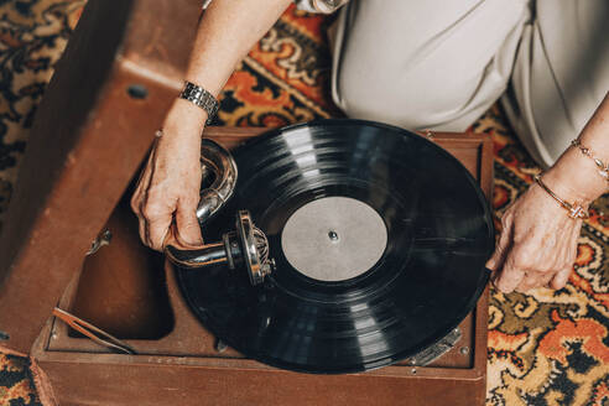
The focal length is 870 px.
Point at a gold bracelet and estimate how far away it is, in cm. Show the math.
Pixel: (570, 207)
Endpoints: (534, 177), (587, 218)
Span in pixels = √((587 − 534)² + (218 − 177)²) = 67 px
Physical span ≈ 6.0 cm
Distance = focal length × physical span ÷ span in pixels = 870 × 6.0 ÷ 67 = 77.9 cm
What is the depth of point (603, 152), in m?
0.777
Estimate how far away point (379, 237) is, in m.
0.824
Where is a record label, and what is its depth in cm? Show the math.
Pixel: (334, 239)
Endpoints: (281, 244), (386, 233)
Span in pixels = √((386 − 281)² + (244 − 233)²) = 106 px
Physical span ≈ 10.0 cm
Distance = focal length × physical span ÷ span in pixels = 870 × 10.0 ÷ 106 = 82.1 cm
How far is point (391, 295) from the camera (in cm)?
78.6
